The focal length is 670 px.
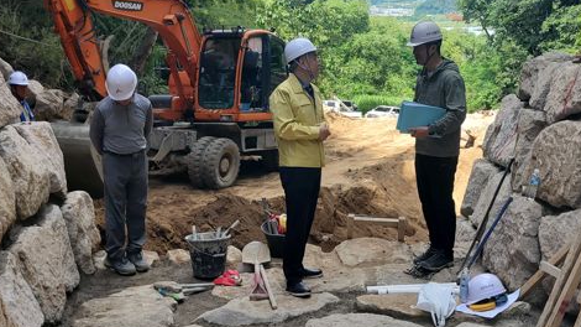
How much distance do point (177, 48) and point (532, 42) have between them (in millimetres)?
15302

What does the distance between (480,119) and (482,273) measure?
14.7 meters

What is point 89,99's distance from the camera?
909 centimetres

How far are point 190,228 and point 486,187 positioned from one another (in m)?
2.77

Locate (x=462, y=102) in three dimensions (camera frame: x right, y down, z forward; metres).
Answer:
(1.21, -0.43, 4.68)

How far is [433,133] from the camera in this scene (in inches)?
182

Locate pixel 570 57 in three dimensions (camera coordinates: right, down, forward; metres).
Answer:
(2.27, -0.86, 5.39)

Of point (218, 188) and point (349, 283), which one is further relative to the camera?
point (218, 188)

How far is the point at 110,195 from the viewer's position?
511cm

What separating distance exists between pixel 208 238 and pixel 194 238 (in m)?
0.10

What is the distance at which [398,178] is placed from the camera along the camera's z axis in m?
11.9

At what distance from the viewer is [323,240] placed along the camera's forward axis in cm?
646

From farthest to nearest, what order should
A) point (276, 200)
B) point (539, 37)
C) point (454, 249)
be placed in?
1. point (539, 37)
2. point (276, 200)
3. point (454, 249)

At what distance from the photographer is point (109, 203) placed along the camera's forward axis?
512 centimetres

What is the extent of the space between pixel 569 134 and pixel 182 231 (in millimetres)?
3668

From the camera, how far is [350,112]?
2930 centimetres

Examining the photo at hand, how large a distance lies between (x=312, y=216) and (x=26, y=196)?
6.01 ft

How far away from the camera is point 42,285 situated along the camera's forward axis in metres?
3.91

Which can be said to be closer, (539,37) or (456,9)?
(539,37)

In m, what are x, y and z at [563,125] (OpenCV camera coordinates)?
(1.75, -0.24, 4.31)

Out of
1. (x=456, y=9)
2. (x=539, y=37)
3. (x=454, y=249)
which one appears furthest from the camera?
(x=456, y=9)

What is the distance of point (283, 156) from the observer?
14.5 feet

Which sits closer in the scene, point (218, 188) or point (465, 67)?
point (218, 188)
